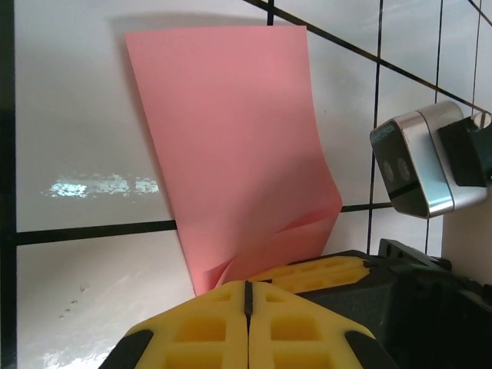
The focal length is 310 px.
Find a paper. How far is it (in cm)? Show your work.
Pixel: (238, 138)
Edge pixels: (213, 28), (276, 266)
Size in pixels = √((276 - 213)² + (266 - 28)²) = 246 px
Actual size ≈ 11.5 cm
Distance from the camera = focal length × actual size / size in pixels = 310 × 11.5 / 246 = 14.5 cm
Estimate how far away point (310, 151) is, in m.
0.168
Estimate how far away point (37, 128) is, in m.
0.091
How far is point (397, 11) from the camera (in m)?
0.217
